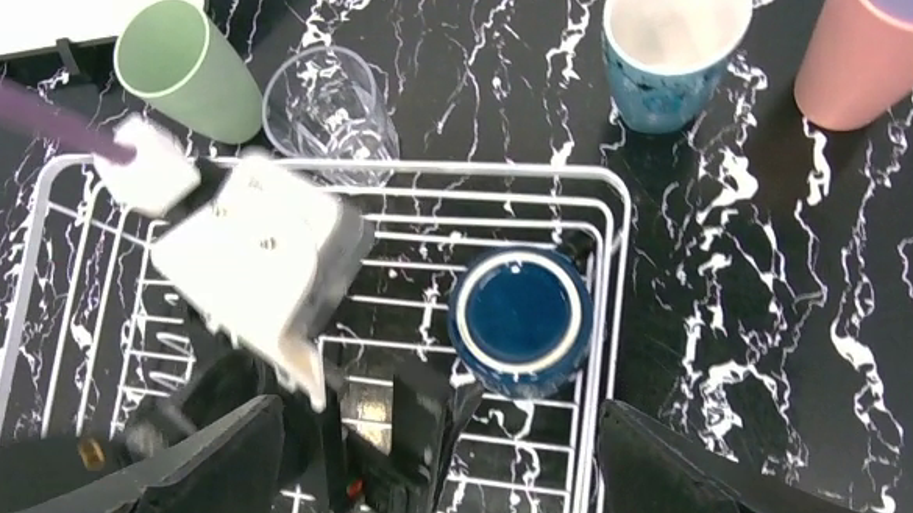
Q1. With y measured upward from the image's bottom edge, is the y of the dark blue cup at 518,318 less than the y of the pink cup at 874,35? Format: JSON
A1. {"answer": "yes"}

Q2. Would a robot that believes the dark blue cup at 518,318 is further left than the teal cup at 674,27 in this view be mistaken? Format: JSON
A2. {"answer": "no"}

Q3. Which way must the camera pan, right or left, for the white dish rack at 621,268 to arrive at the middle of the frame? Format: JSON
A3. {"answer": "right"}

Q4. Scanning the camera image from right to left, does the pink cup at 874,35 show up later than the gripper? Format: JSON
A4. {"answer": "no"}

Q5. If the pink cup at 874,35 and the teal cup at 674,27 were packed in a box in reverse order from how the photo shows them, which side would the teal cup at 674,27 be on, right or left? Format: JSON
A5. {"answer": "right"}

